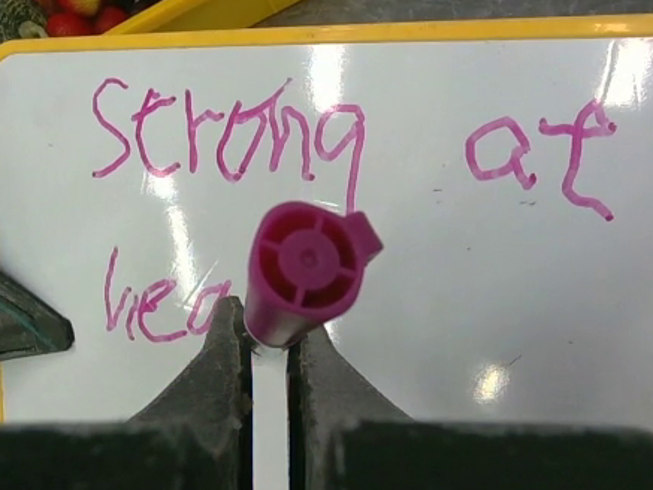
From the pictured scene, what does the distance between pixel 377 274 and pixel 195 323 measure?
78 millimetres

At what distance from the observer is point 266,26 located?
1.542 feet

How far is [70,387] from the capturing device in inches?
10.17

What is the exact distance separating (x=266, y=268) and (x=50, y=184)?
0.21 m

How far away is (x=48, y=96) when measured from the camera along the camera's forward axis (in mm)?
238

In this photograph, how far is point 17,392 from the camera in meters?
0.27

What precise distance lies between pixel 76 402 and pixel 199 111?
14.6 centimetres

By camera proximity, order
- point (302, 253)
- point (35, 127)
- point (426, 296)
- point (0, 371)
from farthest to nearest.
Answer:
1. point (0, 371)
2. point (35, 127)
3. point (426, 296)
4. point (302, 253)

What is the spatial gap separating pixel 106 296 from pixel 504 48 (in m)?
0.18

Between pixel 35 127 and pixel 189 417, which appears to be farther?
pixel 35 127

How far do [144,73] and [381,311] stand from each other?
126 mm

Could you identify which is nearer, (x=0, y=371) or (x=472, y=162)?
(x=472, y=162)

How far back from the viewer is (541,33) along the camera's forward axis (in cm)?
16.8

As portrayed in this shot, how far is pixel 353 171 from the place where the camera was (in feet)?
0.64

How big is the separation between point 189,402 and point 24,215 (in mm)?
205

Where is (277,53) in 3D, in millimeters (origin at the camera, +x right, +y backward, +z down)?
(-17, -198, -65)

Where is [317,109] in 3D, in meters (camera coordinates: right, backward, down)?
(-0.003, -0.196, -0.045)

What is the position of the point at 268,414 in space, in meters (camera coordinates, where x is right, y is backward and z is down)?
(-0.022, -0.220, 0.064)

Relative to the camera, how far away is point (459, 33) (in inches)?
6.92

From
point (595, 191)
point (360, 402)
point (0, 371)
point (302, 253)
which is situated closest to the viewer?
point (302, 253)

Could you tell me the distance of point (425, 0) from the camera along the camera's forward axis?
1.409 feet

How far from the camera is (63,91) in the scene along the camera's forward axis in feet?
0.77
